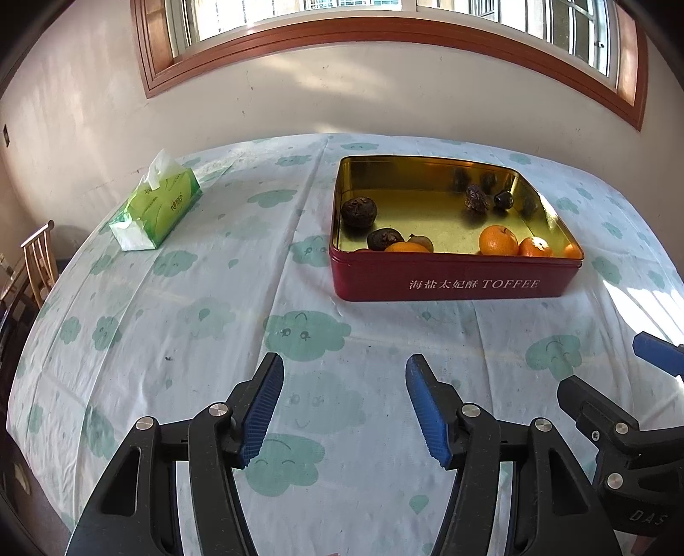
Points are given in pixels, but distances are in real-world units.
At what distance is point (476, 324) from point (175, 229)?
379 millimetres

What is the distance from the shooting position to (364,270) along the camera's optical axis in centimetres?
18.7

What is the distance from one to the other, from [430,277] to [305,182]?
0.246 m

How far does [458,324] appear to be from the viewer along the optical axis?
192 mm

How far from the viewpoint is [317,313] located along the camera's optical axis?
0.209 meters

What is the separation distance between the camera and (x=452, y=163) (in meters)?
0.283

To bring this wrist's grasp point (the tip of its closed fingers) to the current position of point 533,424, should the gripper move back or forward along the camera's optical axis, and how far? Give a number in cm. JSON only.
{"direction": "back", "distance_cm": 7.1}

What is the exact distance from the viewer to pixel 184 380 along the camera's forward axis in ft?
0.569

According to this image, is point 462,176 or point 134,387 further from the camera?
point 462,176

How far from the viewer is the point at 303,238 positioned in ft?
0.884

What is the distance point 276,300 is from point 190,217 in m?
0.226

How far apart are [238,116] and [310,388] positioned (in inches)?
28.16

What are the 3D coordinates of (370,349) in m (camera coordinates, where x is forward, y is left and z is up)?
(0.186, -0.019, -0.043)

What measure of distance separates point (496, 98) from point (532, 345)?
24.15 inches

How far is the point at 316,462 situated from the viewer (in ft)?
0.450

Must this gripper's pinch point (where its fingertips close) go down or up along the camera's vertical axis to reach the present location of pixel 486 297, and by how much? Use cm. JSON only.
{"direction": "up", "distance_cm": 2.7}

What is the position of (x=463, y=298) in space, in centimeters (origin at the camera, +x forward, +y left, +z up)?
(20.4, -10.0, -0.8)

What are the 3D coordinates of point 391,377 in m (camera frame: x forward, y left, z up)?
(0.171, -0.033, -0.060)

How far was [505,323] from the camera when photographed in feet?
0.620

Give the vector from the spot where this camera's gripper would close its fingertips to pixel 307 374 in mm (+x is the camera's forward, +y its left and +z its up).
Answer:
(46, 25, -25)

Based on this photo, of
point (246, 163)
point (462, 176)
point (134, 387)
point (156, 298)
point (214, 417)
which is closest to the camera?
point (214, 417)

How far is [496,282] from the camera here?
0.187 metres

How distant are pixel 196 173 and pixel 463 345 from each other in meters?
0.543

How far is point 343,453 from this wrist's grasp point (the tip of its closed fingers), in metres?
0.067

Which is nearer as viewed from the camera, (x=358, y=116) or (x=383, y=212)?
(x=383, y=212)

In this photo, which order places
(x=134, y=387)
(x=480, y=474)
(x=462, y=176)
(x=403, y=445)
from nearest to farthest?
(x=480, y=474)
(x=403, y=445)
(x=134, y=387)
(x=462, y=176)

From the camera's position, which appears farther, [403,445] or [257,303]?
[257,303]
